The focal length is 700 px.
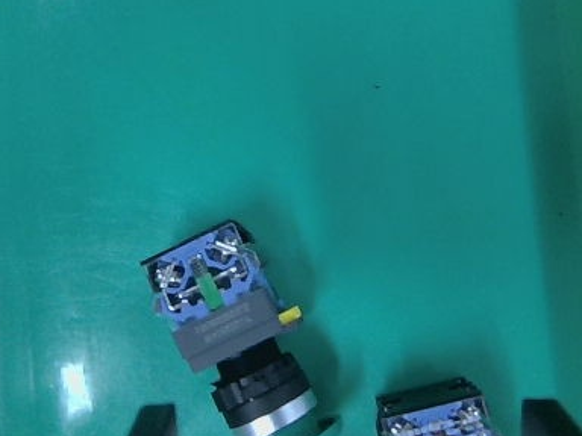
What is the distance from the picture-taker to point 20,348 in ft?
0.830

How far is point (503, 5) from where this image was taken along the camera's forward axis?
0.832 ft

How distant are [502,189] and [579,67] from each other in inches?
1.99

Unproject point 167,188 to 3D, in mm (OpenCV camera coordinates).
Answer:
(-44, -11, 254)

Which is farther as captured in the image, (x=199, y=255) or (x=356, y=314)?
(x=356, y=314)

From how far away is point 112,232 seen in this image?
0.254m

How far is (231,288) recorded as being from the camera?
225mm

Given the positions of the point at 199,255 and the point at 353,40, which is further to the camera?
the point at 353,40

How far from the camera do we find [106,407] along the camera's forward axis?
0.253m

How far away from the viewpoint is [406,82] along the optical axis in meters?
0.254

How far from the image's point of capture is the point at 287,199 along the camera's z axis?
25.4 centimetres

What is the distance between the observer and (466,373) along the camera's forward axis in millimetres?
251

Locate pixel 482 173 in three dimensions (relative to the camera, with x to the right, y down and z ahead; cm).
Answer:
(6.9, -1.6, 25.3)

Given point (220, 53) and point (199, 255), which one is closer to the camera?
point (199, 255)

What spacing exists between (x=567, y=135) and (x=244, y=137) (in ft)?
0.381

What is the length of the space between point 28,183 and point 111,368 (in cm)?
7.3

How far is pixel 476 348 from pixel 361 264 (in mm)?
50

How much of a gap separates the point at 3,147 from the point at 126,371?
0.092 metres

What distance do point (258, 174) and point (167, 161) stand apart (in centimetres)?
3.3

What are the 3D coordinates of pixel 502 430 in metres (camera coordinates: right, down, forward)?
(0.074, 0.074, 0.251)

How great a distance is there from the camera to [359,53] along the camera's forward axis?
254mm
